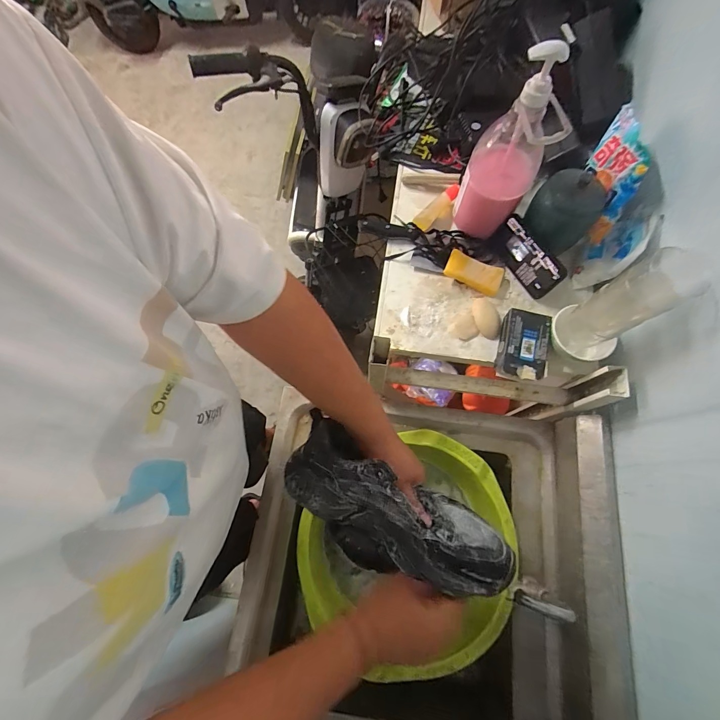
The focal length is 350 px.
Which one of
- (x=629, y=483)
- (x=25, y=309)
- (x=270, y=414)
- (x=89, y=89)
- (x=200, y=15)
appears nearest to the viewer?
(x=25, y=309)

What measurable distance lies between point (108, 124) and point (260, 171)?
1.950 meters

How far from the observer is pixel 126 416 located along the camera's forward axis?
241 mm

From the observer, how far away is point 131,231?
232 mm

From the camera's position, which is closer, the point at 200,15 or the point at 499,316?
the point at 499,316

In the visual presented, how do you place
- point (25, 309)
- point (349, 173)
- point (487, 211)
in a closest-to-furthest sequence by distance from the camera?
point (25, 309) → point (487, 211) → point (349, 173)

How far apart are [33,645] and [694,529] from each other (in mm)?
649

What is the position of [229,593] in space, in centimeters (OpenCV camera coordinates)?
(-46.3, 82.9, 125.6)

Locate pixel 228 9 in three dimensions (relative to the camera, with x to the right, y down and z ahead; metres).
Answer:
(-0.686, -1.823, 1.841)

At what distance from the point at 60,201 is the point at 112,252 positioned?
0.036 metres

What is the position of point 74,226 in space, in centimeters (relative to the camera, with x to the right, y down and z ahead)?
(-15.7, -7.3, 19.4)

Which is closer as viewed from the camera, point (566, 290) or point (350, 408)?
point (350, 408)

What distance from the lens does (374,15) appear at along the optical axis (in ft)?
6.434

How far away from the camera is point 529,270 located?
63.9 centimetres

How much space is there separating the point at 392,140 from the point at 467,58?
194mm

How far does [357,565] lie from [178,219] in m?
0.699

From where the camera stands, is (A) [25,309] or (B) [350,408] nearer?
(A) [25,309]

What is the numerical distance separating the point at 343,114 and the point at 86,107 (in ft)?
2.687

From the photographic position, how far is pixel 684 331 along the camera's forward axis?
458 mm

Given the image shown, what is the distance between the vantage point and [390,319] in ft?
2.175

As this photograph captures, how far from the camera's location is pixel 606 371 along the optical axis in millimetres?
555

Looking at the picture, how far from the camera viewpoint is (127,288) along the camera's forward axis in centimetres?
23.1

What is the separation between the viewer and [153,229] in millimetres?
243
